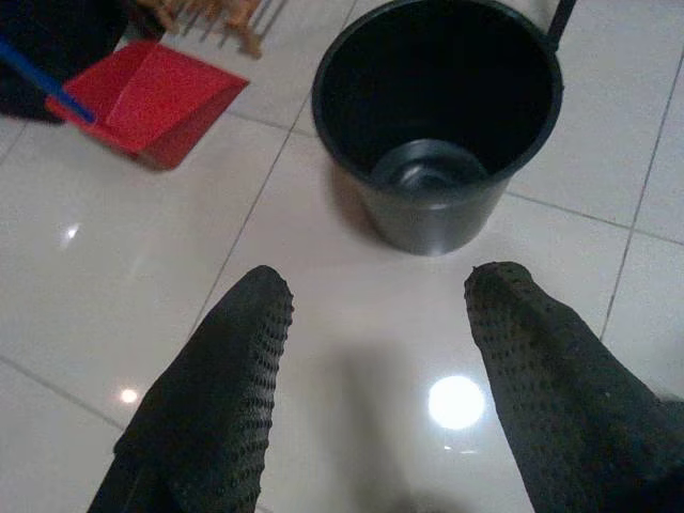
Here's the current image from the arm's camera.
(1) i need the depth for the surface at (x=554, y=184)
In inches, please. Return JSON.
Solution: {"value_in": 24.8}
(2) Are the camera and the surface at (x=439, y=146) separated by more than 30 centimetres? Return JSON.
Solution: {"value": true}
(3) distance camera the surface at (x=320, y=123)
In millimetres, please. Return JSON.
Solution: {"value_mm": 410}
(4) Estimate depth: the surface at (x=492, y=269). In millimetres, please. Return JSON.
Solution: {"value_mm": 91}
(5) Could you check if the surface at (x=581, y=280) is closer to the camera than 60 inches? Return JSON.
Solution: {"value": true}
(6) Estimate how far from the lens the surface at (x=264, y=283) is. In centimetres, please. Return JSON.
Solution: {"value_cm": 8.8}
